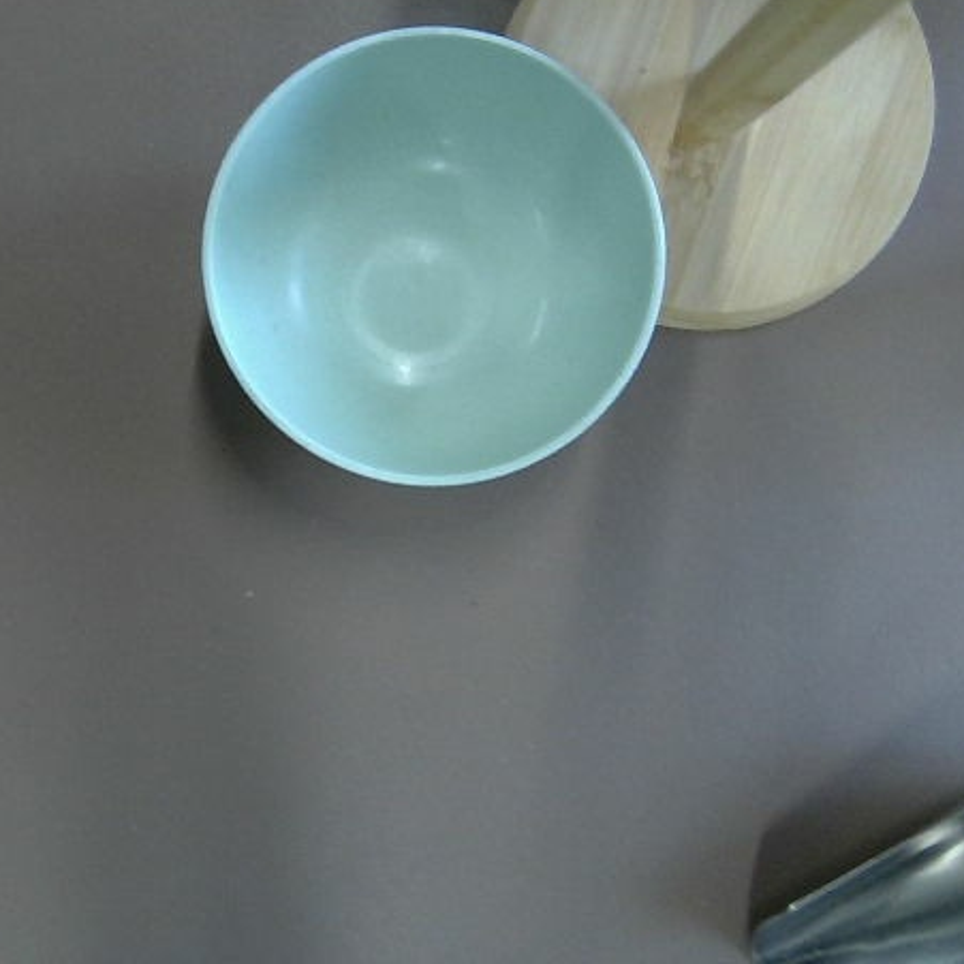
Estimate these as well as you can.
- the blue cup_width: 13 centimeters.
